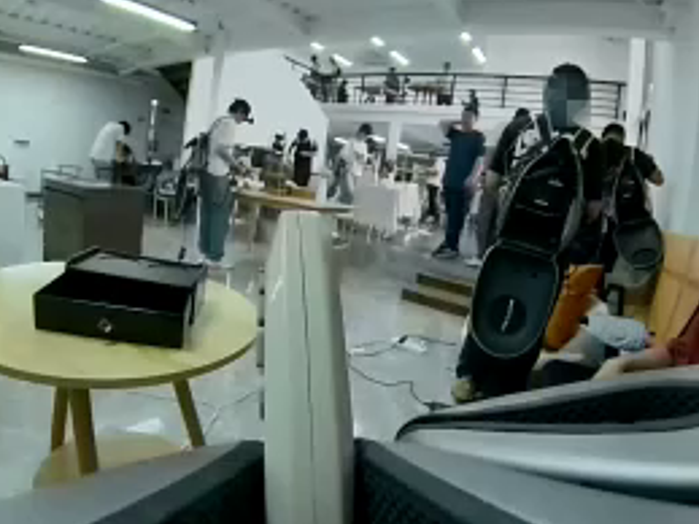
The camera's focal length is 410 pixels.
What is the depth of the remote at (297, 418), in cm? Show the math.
Physical size ≈ 2.3 cm
Edges: (263, 419), (352, 418)
Apparent size = √((352 - 263)² + (419 - 418)²) = 89 px
Distance = focal length × physical size / apparent size = 410 × 2.3 / 89 = 10.6 cm
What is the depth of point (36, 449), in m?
1.307
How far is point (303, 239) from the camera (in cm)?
12.2
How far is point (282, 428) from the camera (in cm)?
9.8
